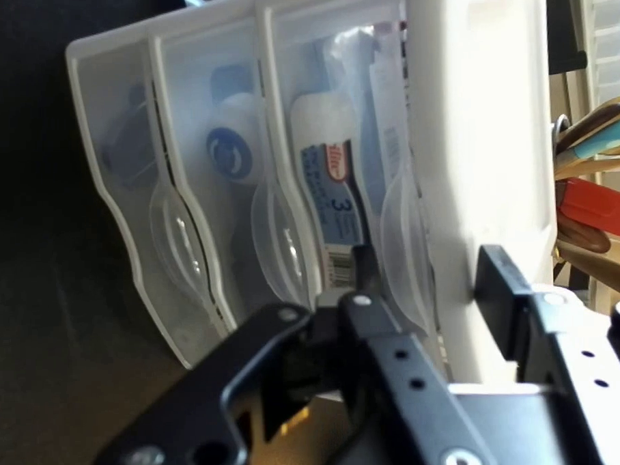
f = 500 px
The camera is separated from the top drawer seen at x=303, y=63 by 0.166 m.
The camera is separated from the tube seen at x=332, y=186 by 0.169 m.
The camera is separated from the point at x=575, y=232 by 0.488 m.
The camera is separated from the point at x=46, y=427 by 0.224 m.
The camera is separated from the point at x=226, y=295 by 0.221 m.
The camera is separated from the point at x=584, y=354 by 0.095 m.
